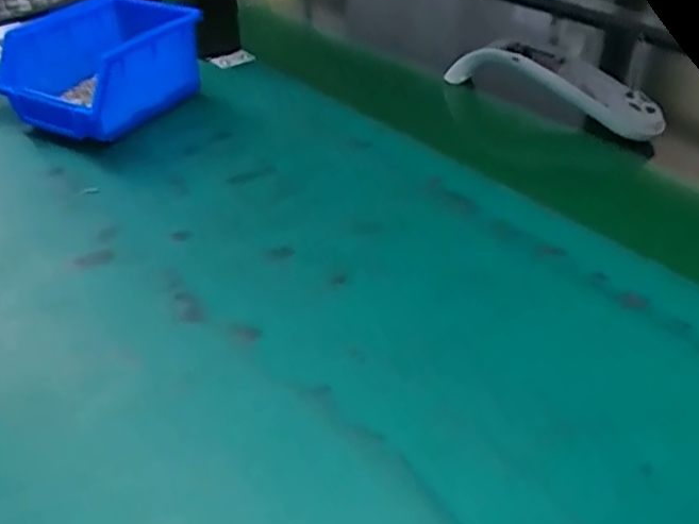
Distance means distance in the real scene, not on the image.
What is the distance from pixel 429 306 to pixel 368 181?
122 mm

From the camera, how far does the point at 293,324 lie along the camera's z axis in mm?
355

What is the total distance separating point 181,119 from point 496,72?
29.9 centimetres

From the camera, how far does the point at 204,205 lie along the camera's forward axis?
17.75 inches

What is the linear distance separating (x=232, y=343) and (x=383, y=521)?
12.6cm

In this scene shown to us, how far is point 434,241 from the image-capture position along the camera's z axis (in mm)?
415

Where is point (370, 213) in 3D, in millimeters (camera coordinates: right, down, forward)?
(15, -33, 438)

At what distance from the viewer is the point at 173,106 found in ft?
1.827

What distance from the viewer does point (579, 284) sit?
385 mm

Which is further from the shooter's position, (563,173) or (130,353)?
(563,173)

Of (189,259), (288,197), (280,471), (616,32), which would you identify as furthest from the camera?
(616,32)

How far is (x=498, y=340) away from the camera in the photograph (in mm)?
364

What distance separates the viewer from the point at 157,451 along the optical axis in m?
0.292

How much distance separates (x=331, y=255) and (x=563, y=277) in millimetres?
143

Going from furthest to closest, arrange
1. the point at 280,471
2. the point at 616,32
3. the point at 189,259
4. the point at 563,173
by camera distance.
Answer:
1. the point at 616,32
2. the point at 563,173
3. the point at 189,259
4. the point at 280,471

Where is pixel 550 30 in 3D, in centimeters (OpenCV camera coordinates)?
(57.2, -66.0, 182.4)

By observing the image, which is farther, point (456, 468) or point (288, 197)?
point (288, 197)

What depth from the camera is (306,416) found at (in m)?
0.311

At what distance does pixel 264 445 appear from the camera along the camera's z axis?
0.974 ft

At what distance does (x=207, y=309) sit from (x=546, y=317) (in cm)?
19.5

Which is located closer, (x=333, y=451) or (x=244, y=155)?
(x=333, y=451)

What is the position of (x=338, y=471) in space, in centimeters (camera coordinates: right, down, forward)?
(-0.5, 9.4, 28.7)

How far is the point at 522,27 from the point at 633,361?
1.649 m
